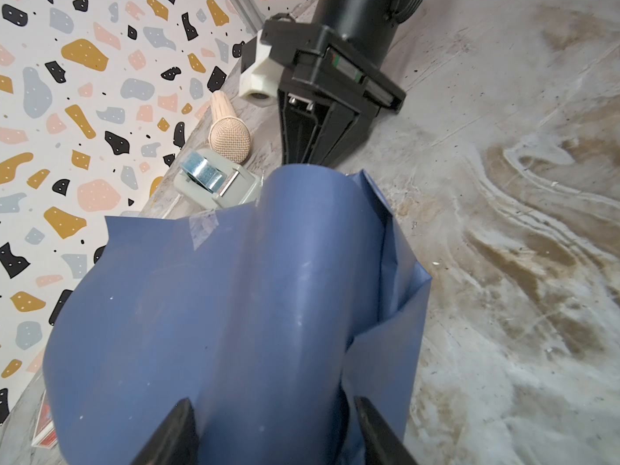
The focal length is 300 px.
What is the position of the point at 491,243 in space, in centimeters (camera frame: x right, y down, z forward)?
(8.8, 0.6, 15.6)

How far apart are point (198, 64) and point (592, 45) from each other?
1.987 ft

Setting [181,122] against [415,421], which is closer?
[415,421]

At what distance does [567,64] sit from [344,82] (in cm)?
12.4

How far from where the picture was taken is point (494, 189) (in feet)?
0.56

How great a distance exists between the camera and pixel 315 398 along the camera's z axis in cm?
7.3

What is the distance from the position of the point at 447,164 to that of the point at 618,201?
76mm

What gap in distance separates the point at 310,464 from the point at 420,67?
0.916ft

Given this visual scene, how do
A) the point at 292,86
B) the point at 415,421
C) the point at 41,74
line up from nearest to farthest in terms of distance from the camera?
the point at 415,421 → the point at 292,86 → the point at 41,74

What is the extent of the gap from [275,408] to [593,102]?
8.18 inches

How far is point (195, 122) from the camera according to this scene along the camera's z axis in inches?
23.41

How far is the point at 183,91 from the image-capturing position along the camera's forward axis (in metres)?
0.58

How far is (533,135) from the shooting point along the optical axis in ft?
0.58

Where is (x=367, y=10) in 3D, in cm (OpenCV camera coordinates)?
(3.3, -12.6, 19.4)

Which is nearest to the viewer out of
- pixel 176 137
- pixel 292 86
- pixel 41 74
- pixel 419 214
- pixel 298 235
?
pixel 298 235

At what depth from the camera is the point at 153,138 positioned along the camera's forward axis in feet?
1.75

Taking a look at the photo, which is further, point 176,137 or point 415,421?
point 176,137

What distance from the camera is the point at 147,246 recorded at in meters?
0.18

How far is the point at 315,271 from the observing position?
0.284 ft

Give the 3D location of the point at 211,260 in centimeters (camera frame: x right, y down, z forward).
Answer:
(-4.8, 1.3, 13.7)

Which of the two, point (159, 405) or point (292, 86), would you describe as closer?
point (159, 405)

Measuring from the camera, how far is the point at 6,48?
38.1cm

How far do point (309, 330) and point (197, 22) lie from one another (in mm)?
706
